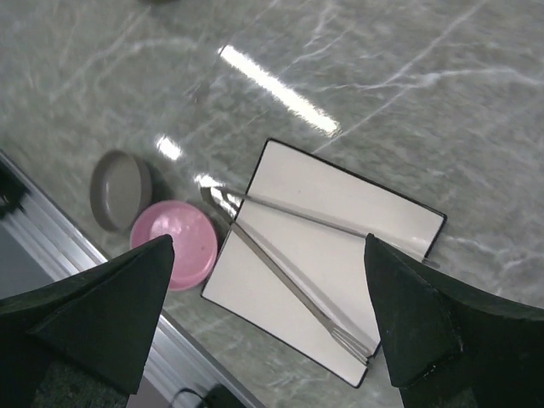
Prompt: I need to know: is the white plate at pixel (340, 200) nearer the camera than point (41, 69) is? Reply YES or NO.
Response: YES

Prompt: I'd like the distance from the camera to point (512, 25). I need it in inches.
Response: 13.5

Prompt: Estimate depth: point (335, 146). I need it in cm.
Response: 39.2

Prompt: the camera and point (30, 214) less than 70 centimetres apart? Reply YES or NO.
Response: YES

